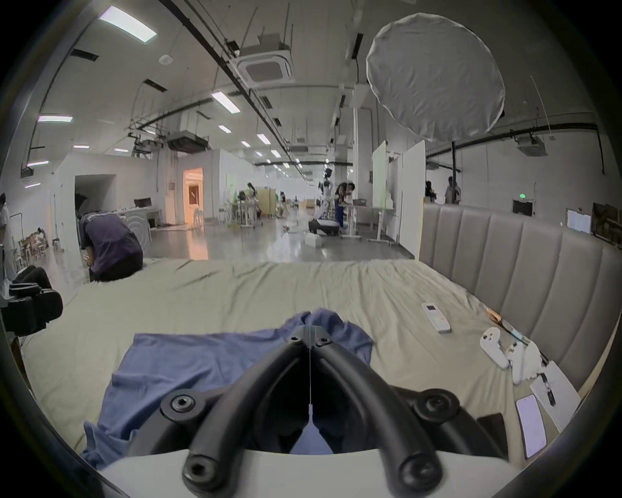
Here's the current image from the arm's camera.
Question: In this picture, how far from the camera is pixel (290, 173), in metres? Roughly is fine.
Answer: 6.9 meters

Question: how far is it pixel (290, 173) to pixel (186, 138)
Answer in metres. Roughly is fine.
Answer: 4.2 meters

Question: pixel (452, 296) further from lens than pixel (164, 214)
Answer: no

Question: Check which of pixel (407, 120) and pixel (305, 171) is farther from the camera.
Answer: pixel (305, 171)

